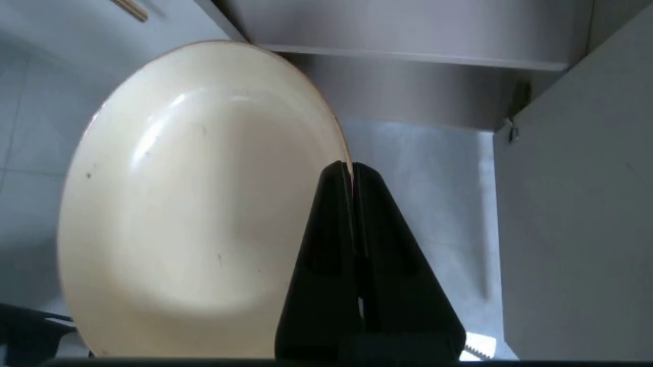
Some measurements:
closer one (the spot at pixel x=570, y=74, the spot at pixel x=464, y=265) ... the spot at pixel x=570, y=74
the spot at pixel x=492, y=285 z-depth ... 71.4 centimeters
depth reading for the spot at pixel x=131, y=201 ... 19.3 centimeters
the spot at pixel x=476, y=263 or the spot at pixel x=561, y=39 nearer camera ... the spot at pixel x=561, y=39
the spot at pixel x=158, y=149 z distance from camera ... 19.7 centimeters
